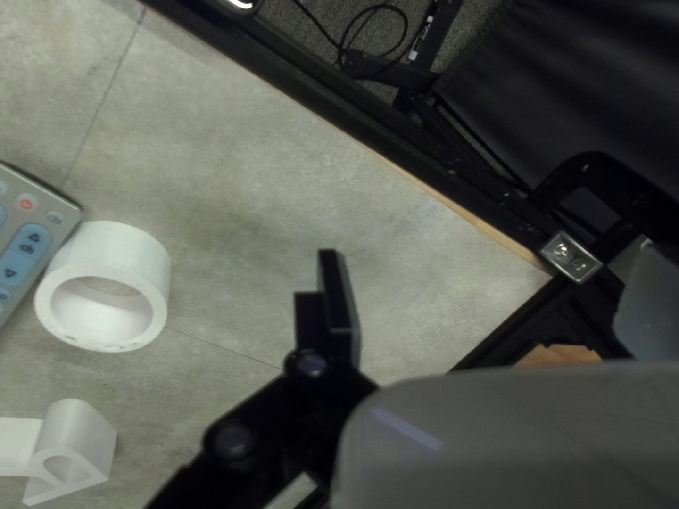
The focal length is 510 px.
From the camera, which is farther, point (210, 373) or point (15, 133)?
point (210, 373)

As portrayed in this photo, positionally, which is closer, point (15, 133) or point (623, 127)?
point (15, 133)

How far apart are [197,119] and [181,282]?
10.3cm

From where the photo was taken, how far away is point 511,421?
75 millimetres

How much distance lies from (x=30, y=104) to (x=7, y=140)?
0.023 metres

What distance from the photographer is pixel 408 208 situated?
30.0cm

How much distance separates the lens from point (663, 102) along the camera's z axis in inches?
27.29

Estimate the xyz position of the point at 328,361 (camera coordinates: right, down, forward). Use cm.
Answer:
(-0.2, 2.2, 10.6)

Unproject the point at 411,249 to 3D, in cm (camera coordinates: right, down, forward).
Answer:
(4.4, -0.3, 31.8)

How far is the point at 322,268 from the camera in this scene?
0.133m

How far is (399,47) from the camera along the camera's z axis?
3.702ft

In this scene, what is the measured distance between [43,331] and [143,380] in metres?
0.074

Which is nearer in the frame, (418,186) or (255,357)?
(418,186)

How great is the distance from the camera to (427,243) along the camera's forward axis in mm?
318

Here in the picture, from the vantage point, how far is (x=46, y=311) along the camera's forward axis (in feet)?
0.811

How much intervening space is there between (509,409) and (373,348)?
0.290m

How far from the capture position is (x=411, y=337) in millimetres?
364
